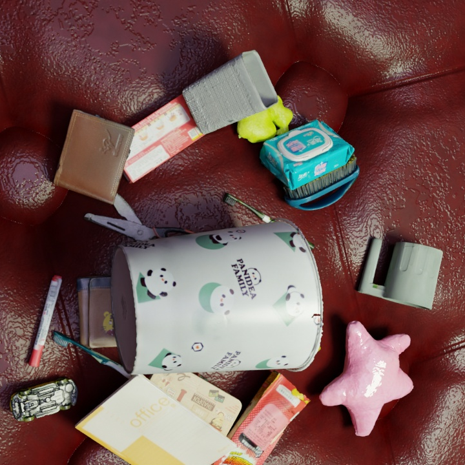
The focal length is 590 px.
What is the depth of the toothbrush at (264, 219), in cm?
100.8
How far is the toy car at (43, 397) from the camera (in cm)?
91.7
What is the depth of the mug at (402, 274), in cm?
104.0
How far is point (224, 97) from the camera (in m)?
0.878
